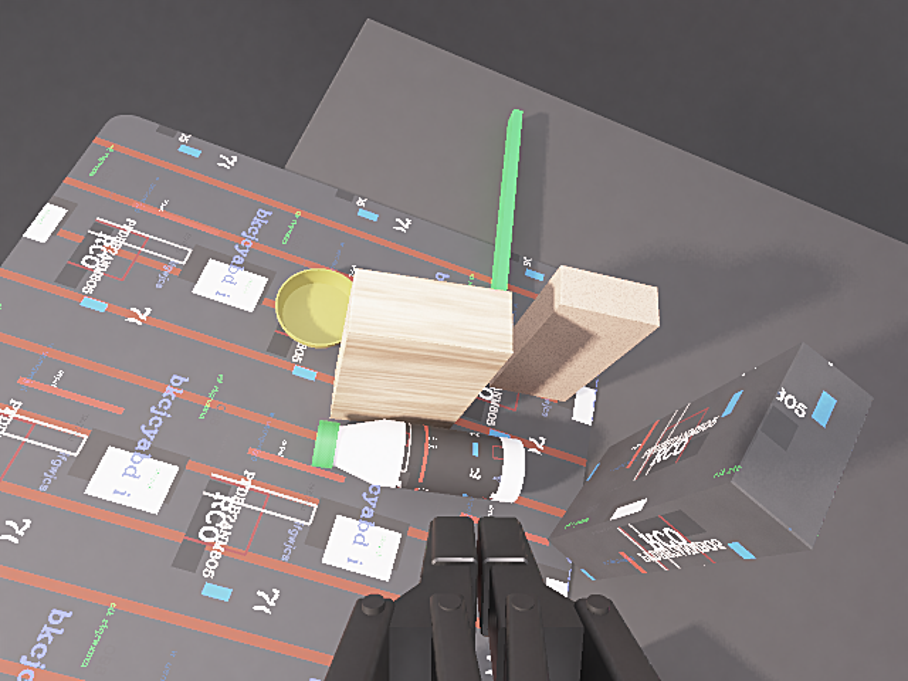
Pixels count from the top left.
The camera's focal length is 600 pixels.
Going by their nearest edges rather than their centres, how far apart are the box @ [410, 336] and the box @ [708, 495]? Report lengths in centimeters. 10.3 cm.
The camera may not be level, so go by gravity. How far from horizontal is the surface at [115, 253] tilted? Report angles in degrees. 0 deg.
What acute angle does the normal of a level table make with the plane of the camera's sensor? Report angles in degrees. 61 deg.
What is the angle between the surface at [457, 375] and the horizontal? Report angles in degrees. 90 deg.
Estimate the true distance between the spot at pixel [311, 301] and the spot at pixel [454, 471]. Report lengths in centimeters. 17.0 cm.
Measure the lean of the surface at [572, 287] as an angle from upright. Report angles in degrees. 90 deg.
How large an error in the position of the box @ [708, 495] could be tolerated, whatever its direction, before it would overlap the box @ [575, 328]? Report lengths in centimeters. 4.9 cm.
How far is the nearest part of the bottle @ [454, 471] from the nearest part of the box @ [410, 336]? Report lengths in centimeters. 0.5 cm.
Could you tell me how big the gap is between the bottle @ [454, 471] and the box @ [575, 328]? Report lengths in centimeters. 4.6 cm.
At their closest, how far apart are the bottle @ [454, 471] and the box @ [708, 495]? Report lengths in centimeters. 3.8 cm.
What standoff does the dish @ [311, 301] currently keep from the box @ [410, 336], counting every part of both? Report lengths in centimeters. 1.3 cm.
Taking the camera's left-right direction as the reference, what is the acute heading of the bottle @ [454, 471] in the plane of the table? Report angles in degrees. 5 deg.
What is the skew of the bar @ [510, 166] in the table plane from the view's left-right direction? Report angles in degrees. 83 deg.
